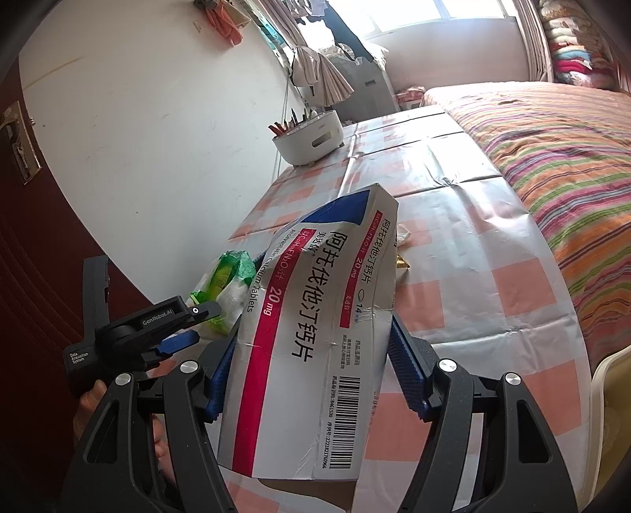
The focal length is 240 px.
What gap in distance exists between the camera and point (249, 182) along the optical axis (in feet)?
3.026

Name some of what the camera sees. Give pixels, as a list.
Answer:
- dark red door (51, 276)
- bag (227, 284)
- striped cover (552, 150)

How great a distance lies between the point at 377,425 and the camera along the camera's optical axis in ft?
0.477

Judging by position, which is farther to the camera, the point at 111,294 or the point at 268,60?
the point at 268,60

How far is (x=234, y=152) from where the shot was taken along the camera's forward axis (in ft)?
2.810

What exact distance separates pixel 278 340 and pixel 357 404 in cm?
3.9

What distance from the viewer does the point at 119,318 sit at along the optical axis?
32.5cm

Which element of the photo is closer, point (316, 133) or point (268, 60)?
point (316, 133)

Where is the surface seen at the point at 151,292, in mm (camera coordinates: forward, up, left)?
(530, -89, 438)

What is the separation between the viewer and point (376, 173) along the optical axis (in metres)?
0.456

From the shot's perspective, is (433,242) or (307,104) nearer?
(433,242)

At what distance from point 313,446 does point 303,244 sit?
3.18 inches

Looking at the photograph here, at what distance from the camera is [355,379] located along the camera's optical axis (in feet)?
0.273

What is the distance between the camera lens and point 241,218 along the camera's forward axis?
87.1 centimetres

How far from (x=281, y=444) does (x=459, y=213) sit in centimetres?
30.8

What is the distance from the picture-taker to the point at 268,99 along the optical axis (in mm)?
1083

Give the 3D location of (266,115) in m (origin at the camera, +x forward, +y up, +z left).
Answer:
(1.053, 0.720, 0.257)

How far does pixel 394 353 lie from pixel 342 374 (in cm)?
2.8
